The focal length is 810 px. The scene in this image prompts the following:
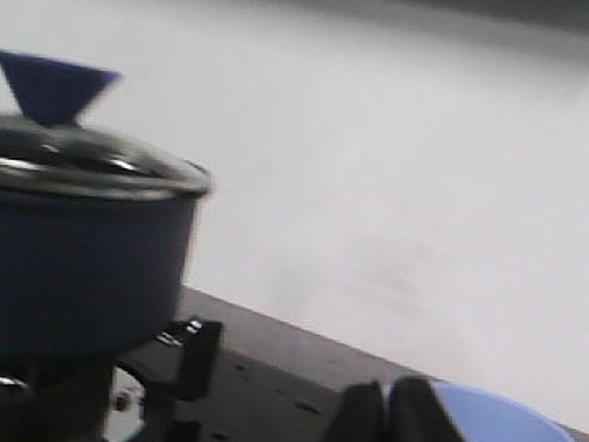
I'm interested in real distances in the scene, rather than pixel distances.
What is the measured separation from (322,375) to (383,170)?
0.536ft

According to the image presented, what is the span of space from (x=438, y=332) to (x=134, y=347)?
0.270 meters

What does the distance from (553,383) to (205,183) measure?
30.2cm

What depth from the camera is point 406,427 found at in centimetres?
9.6

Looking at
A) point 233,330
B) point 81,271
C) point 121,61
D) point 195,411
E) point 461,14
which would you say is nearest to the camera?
point 81,271

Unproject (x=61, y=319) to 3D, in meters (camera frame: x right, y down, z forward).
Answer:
(-0.104, 0.045, 0.384)

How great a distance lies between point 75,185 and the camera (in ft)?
1.211

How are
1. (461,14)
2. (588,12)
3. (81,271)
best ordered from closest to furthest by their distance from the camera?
(81,271) < (588,12) < (461,14)

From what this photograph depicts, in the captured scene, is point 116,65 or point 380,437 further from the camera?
point 116,65

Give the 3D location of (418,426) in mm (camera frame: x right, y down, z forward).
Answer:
(15, 25, 95)

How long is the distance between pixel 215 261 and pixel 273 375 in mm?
181

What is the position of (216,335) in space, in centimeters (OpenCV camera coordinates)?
(-4.5, 6.7, 48.2)

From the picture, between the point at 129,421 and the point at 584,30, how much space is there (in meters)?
0.385

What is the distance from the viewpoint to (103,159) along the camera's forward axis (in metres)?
0.442

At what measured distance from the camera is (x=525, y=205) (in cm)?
56.9

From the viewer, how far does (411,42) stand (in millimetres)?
605

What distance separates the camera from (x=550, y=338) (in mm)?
569

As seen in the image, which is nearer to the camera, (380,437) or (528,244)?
(380,437)

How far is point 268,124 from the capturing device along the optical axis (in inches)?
26.54

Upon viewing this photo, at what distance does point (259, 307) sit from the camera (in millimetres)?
695

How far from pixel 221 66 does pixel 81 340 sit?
1.162 feet

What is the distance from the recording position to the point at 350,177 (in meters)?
0.639
